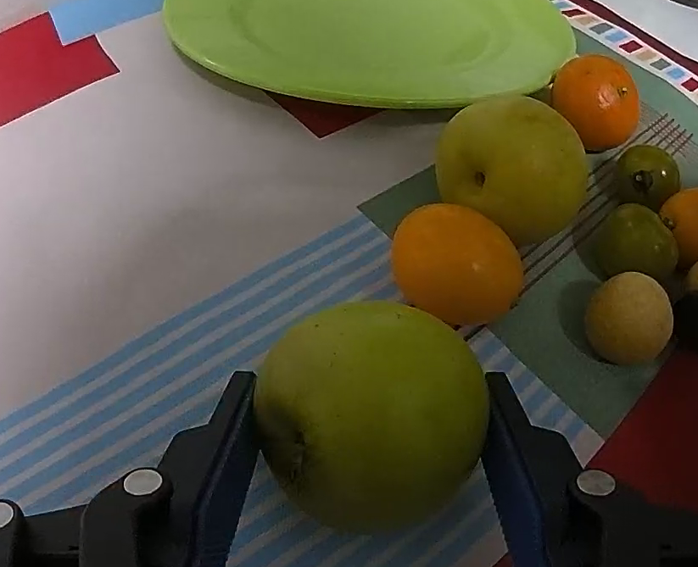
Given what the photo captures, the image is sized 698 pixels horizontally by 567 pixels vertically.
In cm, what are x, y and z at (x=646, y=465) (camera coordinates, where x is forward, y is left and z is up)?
(12.6, -8.5, -5.4)

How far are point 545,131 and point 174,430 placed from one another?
0.13 meters

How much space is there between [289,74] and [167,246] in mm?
88

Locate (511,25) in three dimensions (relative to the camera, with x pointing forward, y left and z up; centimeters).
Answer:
(25.4, -9.0, 14.3)

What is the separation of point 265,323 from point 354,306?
0.166 feet

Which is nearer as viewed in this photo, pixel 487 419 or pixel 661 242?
pixel 487 419

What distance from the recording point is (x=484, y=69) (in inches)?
8.69

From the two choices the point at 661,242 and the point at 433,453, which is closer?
the point at 433,453

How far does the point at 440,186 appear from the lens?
0.521ft

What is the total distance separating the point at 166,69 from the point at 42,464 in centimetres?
18.8

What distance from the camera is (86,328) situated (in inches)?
5.61

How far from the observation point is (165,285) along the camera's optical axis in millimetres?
154

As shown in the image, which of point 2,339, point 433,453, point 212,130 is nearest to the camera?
point 433,453

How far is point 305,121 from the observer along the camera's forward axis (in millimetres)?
205

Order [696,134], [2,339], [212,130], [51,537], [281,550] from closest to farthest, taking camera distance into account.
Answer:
[51,537], [281,550], [2,339], [212,130], [696,134]

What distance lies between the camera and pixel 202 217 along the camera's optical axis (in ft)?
0.56

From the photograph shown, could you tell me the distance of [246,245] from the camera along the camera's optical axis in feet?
0.54

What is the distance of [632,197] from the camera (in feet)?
0.58

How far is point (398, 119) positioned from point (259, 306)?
0.11 metres

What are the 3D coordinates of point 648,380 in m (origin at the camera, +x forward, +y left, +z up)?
(0.142, -0.093, -0.032)

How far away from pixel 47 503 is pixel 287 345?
0.265 feet

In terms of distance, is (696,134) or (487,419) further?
(696,134)

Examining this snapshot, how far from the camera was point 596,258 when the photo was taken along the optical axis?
0.17 m
